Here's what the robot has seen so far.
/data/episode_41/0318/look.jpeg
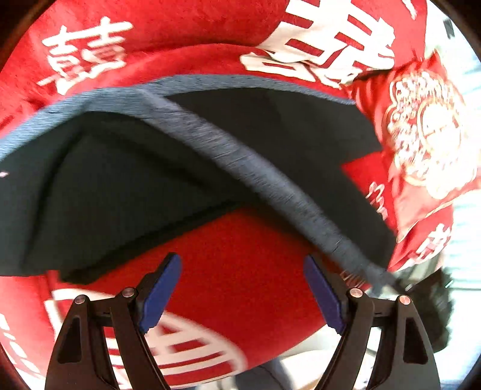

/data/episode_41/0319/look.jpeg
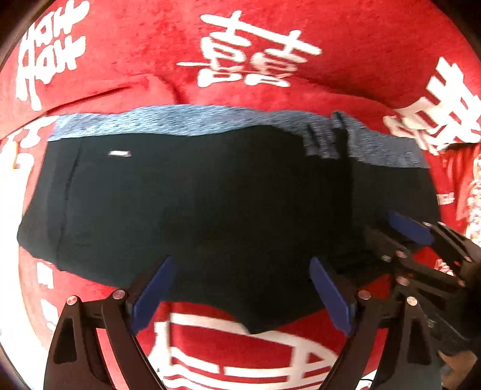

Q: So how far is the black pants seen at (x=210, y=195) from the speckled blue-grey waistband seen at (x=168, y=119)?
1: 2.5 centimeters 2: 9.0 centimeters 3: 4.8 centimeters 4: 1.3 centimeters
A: 2
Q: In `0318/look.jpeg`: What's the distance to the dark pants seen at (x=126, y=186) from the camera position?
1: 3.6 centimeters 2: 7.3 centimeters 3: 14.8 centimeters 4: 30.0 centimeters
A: 3
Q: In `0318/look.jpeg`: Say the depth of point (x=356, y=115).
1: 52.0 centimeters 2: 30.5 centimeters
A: 2
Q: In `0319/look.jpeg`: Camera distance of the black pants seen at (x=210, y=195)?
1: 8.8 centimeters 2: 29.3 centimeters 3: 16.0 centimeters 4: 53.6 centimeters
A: 3
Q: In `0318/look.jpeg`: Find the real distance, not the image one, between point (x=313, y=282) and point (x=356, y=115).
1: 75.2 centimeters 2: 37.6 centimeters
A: 2
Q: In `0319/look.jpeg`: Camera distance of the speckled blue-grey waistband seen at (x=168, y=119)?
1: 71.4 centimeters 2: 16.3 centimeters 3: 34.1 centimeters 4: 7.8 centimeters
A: 2
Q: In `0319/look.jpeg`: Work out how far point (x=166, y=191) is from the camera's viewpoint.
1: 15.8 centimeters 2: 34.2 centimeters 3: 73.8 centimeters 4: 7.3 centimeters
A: 1
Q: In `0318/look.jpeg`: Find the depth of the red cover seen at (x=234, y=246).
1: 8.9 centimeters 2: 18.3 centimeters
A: 2
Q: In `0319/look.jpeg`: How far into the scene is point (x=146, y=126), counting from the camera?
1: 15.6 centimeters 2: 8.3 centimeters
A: 1
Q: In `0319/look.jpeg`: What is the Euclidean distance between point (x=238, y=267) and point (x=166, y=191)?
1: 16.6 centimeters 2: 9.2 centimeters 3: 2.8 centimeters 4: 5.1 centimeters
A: 2
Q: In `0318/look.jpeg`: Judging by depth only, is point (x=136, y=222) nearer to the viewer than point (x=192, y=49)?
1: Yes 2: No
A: 1
